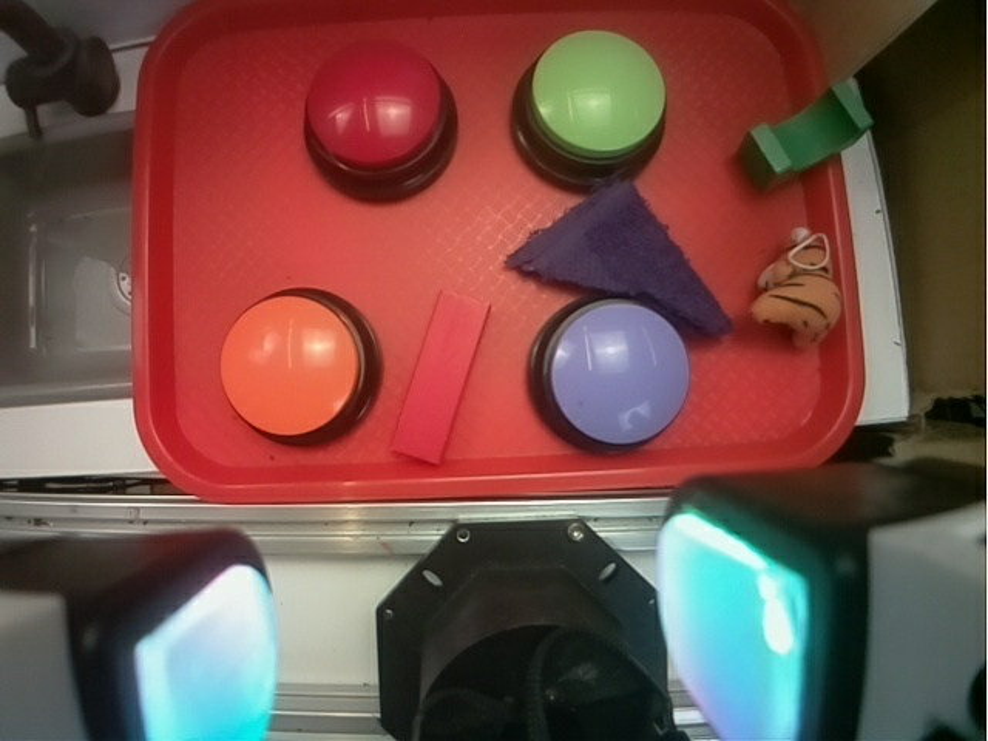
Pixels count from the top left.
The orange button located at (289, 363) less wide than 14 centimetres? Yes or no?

yes

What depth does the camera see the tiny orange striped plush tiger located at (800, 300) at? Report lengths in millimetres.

251 millimetres

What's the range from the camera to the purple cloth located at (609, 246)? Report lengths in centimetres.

27.7 centimetres

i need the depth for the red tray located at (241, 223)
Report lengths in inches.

11.5 inches

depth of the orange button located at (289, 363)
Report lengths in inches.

10.2 inches

